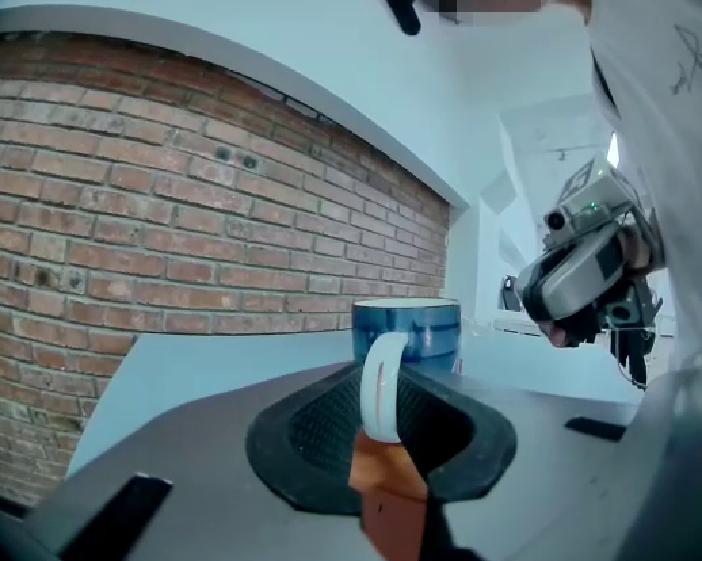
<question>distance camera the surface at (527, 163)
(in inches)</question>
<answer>83.2 inches</answer>
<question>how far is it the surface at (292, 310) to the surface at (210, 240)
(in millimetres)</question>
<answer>275 millimetres</answer>
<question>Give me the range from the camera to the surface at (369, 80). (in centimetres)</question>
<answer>48.4 centimetres</answer>
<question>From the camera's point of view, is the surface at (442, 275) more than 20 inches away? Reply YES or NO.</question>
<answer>YES</answer>
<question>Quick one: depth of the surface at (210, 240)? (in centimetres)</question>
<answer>42.7 centimetres</answer>
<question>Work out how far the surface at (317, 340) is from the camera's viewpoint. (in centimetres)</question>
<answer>54.9 centimetres</answer>
